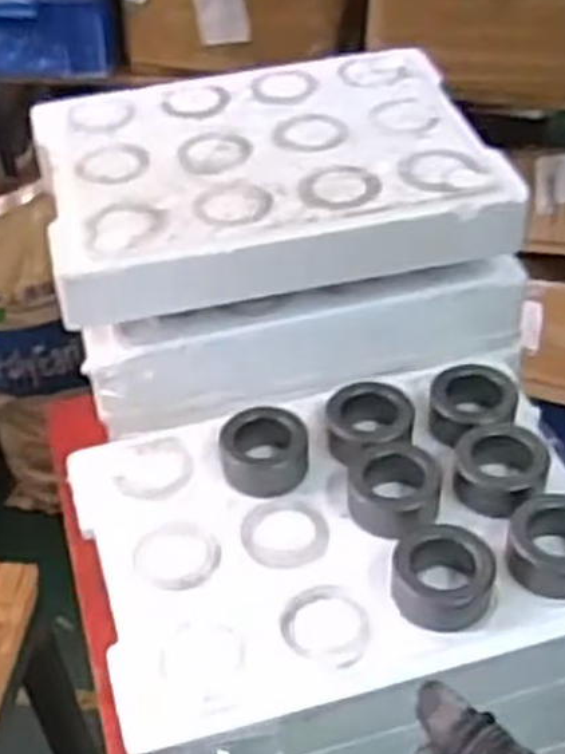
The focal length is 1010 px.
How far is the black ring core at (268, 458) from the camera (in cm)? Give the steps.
Edges: (263, 407), (263, 499)
True size ≈ 7.2 cm
Apparent size = 499 - 407 = 92 px
Distance from the camera = focal length · true size / apparent size = 1010 · 7.2 / 92 = 79.0 cm
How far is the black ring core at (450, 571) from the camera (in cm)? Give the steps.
Edges: (444, 524), (444, 633)
True size ≈ 7.5 cm
Apparent size = 633 - 524 = 109 px
Distance from the camera = focal length · true size / apparent size = 1010 · 7.5 / 109 = 69.5 cm
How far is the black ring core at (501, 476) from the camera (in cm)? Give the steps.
Edges: (453, 470), (549, 470)
True size ≈ 7.2 cm
Apparent size = 549 - 453 = 96 px
Distance from the camera = focal length · true size / apparent size = 1010 · 7.2 / 96 = 75.8 cm
